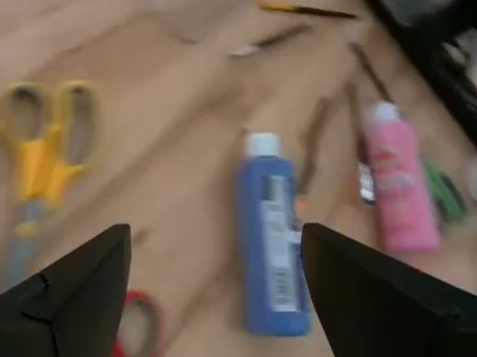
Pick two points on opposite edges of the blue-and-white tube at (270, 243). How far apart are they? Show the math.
Actual size ≈ 16.0 cm
Edges: (261, 133), (279, 335)
Apparent size = √((279 − 261)² + (335 − 133)²) = 203 px
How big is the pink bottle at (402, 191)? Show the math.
Actual size ≈ 16.6 cm
Edges: (389, 102), (412, 252)
Apparent size = √((412 − 389)² + (252 − 102)²) = 152 px
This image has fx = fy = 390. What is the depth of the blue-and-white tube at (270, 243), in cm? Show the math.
Distance from the camera = focal length × actual size ÷ apparent size = 390 × 16.0 ÷ 203 = 30.7 cm
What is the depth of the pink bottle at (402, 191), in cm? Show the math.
Distance from the camera = focal length × actual size ÷ apparent size = 390 × 16.6 ÷ 152 = 42.6 cm
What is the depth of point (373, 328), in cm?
7.4
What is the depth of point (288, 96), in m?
0.42
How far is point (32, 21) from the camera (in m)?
0.31
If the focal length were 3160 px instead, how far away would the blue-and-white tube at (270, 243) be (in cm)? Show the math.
Distance from the camera = focal length × actual size ÷ apparent size = 3160 × 16.0 ÷ 203 = 249.1 cm
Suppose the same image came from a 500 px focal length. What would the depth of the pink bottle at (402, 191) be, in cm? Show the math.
Distance from the camera = focal length × actual size ÷ apparent size = 500 × 16.6 ÷ 152 = 54.6 cm
